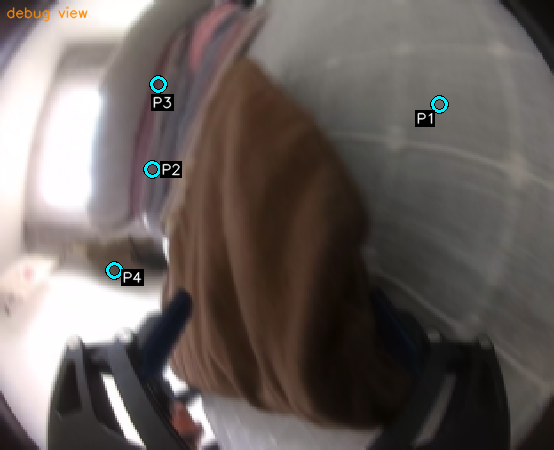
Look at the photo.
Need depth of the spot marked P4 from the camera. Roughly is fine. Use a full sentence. Seen from the camera, the spot marked P4 lies at a depth of 1777 mm.
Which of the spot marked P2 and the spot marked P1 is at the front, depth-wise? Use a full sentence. Measured from the camera, the closer of the spot marked P2 and the spot marked P1 is the spot marked P1.
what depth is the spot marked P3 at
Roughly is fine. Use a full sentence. In this image, the depth of the spot marked P3 is roughly 431 mm.
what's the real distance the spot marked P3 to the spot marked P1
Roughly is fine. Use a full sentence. A straight line from the spot marked P3 to the spot marked P1 would be 666 mm long.
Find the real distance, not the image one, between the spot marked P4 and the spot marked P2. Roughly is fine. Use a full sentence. The direct distance between the spot marked P4 and the spot marked P2 works out to 1882 mm.
